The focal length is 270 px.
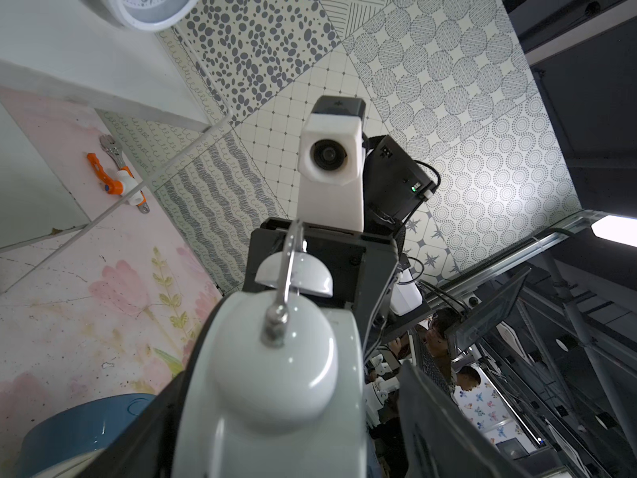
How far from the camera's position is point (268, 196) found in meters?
0.75

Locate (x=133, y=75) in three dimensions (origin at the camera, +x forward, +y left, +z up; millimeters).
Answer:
(158, 117, 96)

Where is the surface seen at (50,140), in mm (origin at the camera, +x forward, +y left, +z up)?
(464, 508, 174)

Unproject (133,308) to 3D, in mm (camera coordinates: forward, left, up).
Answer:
(462, 335, -117)

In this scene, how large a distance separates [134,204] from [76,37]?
0.54 meters

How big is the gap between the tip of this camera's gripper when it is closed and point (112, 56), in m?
0.19

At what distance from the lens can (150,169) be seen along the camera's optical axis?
0.73 meters

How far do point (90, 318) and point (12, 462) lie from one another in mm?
170

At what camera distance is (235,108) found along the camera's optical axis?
27.32 inches

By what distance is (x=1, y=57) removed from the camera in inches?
3.12

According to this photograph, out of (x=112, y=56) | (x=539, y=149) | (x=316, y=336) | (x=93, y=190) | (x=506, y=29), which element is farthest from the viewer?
(x=539, y=149)

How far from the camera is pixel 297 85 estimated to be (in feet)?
2.22

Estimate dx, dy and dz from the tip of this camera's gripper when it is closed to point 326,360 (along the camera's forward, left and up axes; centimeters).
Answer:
(-2.5, -0.9, 1.9)

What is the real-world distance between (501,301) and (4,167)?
0.91 m

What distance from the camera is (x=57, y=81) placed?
0.327 ft

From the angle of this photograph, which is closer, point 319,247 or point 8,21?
point 8,21

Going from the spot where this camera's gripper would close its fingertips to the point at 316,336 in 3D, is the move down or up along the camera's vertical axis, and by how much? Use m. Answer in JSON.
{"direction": "up", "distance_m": 0.024}

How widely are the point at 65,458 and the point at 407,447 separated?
0.30 m

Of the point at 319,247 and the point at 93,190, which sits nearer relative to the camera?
the point at 319,247

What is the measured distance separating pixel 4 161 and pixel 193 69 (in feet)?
1.89

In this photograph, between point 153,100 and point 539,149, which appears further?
point 539,149

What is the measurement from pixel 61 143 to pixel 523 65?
1.03m

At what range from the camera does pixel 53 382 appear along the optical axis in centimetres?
31.0

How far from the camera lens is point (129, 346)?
0.42 metres

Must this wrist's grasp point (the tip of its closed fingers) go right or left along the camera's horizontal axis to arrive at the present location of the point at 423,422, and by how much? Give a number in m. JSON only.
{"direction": "right", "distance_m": 0.039}

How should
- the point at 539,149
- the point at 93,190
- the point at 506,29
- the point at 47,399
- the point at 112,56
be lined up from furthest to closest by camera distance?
the point at 539,149
the point at 506,29
the point at 93,190
the point at 47,399
the point at 112,56

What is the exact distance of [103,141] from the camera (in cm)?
59.0
